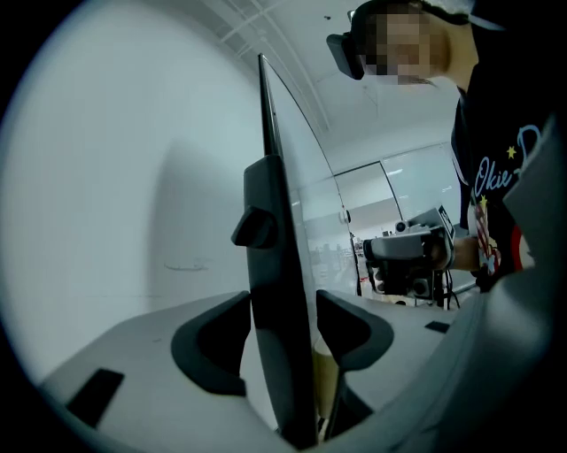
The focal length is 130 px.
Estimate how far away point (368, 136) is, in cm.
173.4
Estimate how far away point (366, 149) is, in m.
1.76
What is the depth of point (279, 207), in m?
0.10
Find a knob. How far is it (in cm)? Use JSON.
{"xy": [254, 229], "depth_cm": 9.4}
